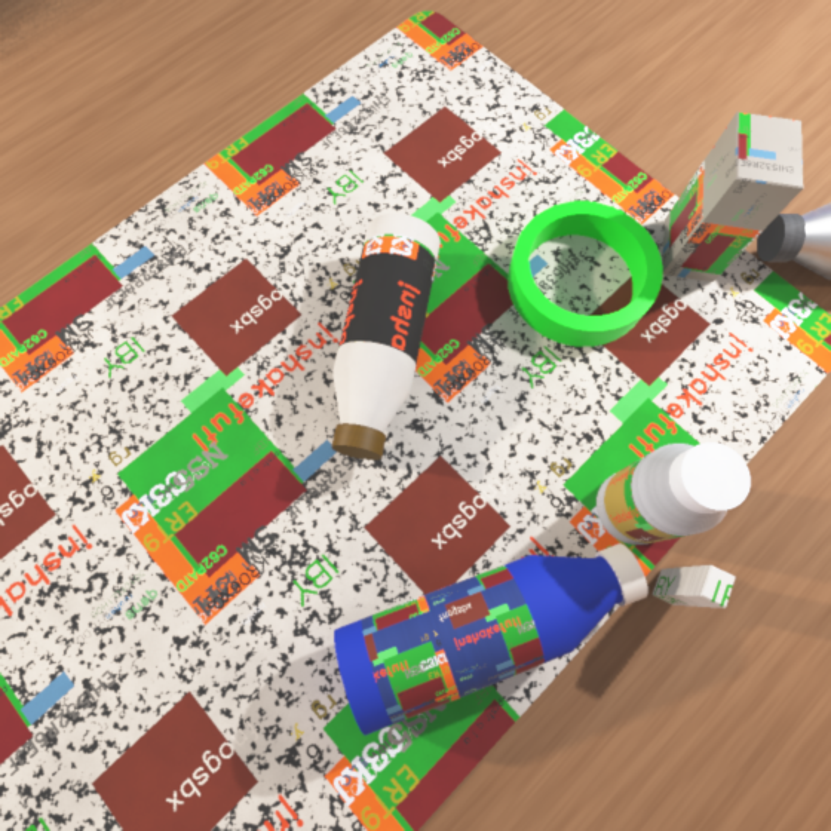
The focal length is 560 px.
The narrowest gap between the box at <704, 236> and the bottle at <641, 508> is 14.2cm.
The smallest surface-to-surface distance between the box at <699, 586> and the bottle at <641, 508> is 1.6cm.
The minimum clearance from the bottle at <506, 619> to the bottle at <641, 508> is 0.9cm.
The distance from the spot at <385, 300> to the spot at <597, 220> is 16.3cm.
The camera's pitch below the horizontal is 73 deg.
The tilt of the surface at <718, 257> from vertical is 0 deg.
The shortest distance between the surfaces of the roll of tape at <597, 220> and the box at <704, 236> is 1.0cm.
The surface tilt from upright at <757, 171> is 90 deg.
